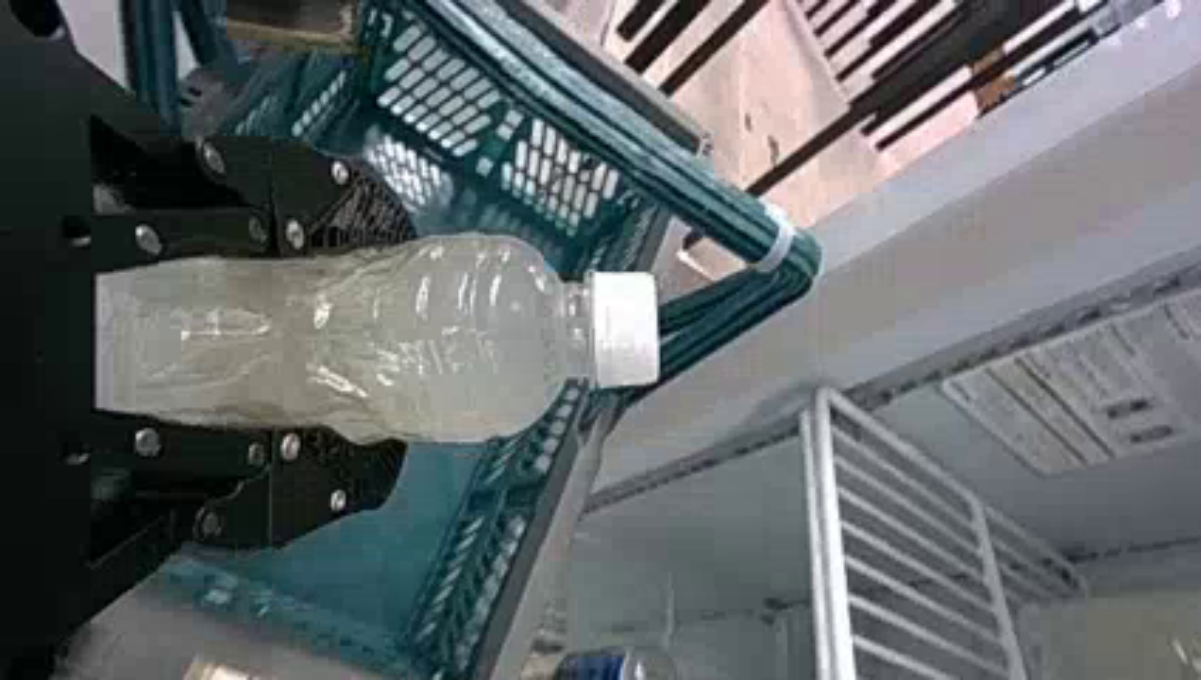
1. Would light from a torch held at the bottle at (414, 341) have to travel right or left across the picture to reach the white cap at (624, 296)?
Right
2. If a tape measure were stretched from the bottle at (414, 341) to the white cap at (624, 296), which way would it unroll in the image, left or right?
Right
